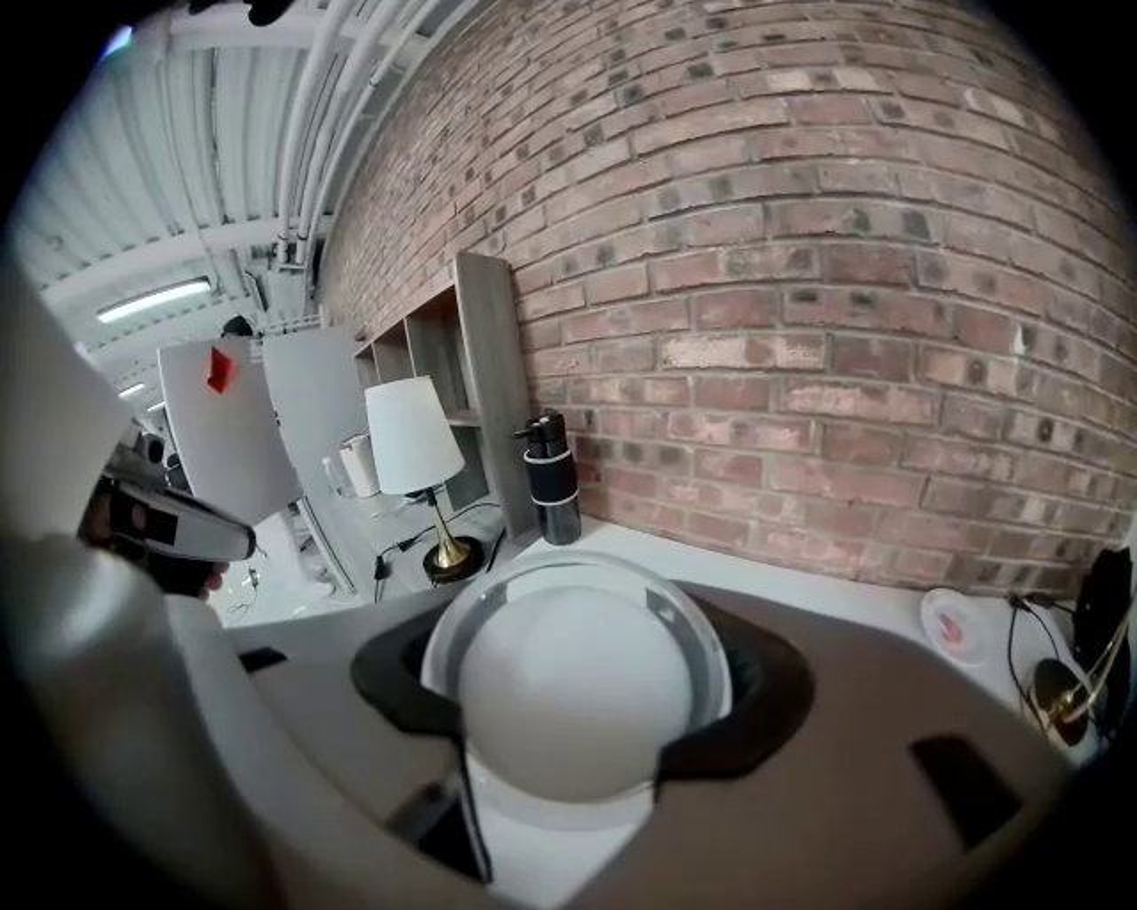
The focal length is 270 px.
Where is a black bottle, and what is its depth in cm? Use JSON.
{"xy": [551, 466], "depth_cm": 45.9}
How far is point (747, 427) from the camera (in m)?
0.35
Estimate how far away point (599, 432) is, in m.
0.52
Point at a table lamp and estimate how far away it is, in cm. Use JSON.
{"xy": [416, 454], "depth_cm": 38.8}
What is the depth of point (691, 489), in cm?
43.6
